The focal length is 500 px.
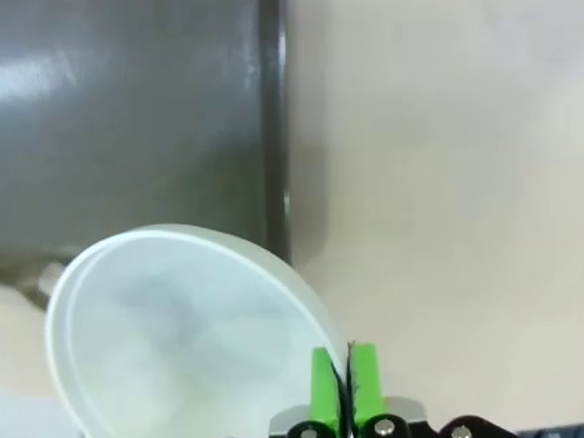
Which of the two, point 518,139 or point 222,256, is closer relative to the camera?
point 222,256

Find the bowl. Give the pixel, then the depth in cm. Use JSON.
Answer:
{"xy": [181, 332], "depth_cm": 16.8}

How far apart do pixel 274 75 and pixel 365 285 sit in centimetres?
13.8

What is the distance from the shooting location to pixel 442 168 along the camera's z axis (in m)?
0.281

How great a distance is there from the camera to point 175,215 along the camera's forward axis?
28.7 cm

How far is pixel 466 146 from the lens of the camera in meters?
0.276

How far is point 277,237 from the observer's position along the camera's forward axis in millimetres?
287

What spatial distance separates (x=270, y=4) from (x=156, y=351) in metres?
0.177

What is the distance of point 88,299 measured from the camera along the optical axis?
159 millimetres

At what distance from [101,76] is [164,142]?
53 mm

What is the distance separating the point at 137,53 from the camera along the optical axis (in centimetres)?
25.5

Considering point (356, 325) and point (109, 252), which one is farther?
point (356, 325)

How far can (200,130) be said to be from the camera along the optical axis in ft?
0.884

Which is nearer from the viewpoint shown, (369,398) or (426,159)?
(369,398)

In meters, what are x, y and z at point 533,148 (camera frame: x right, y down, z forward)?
(0.145, -0.041, 0.273)

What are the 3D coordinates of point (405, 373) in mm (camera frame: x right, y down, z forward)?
(77, 107, 326)

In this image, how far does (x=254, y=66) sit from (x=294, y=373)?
16.8 centimetres

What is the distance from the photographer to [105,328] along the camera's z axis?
165mm
